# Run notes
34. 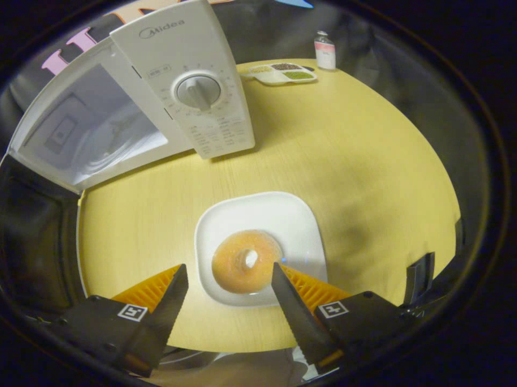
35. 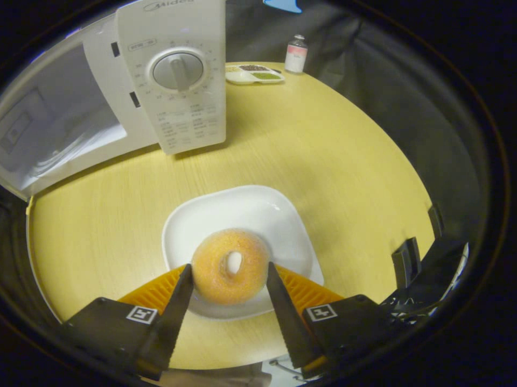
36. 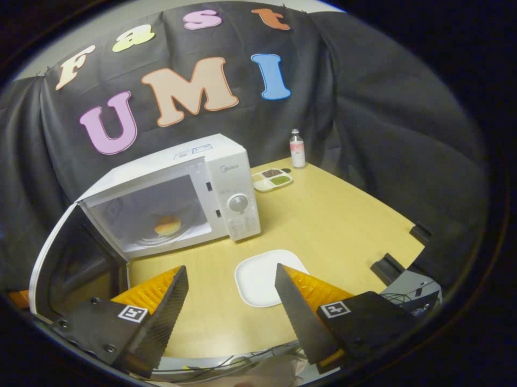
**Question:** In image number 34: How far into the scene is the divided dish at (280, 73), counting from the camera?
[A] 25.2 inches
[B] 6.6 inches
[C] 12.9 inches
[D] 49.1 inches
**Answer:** C

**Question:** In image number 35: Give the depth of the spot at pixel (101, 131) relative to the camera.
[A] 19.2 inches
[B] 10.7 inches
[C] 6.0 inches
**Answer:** C

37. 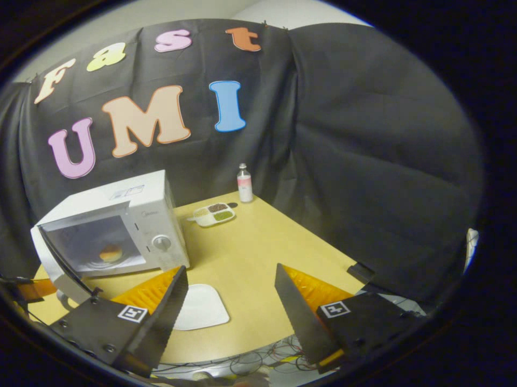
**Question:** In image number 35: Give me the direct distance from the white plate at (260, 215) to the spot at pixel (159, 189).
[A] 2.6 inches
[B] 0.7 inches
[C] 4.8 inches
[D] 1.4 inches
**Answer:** C

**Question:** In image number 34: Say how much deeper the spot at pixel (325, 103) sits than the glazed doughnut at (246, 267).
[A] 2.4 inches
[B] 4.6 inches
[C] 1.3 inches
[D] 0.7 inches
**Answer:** B

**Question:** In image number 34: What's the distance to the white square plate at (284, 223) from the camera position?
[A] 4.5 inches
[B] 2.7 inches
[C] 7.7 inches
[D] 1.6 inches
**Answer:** C

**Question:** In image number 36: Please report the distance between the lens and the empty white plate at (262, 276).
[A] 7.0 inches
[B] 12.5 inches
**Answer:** B

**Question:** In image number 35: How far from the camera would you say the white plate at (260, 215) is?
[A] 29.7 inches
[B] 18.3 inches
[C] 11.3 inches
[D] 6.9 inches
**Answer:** D

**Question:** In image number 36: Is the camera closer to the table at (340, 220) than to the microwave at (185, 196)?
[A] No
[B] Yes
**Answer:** B

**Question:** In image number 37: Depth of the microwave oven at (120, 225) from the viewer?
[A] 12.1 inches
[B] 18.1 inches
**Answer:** B

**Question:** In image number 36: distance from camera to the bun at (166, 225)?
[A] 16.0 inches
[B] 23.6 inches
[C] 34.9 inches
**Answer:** A

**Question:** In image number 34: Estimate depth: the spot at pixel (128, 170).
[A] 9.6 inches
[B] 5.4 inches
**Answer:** A

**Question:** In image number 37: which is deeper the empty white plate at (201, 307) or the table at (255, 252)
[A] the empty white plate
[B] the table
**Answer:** B

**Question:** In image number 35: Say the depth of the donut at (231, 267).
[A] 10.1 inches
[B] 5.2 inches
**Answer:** B

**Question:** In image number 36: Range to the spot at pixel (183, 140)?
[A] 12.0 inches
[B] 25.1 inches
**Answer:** B

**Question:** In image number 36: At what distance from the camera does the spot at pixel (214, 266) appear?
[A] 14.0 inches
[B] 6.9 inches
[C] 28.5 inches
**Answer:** A

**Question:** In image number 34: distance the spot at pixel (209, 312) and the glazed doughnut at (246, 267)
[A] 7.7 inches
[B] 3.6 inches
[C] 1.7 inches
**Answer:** B

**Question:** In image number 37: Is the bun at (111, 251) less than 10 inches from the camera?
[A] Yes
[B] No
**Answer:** B

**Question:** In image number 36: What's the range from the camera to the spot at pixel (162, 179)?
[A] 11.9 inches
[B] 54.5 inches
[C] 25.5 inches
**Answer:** A

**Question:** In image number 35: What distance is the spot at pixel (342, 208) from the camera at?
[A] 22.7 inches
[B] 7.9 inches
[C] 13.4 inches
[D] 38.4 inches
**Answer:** B

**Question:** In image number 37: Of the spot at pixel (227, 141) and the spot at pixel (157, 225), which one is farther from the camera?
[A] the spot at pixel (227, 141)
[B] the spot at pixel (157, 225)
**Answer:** A

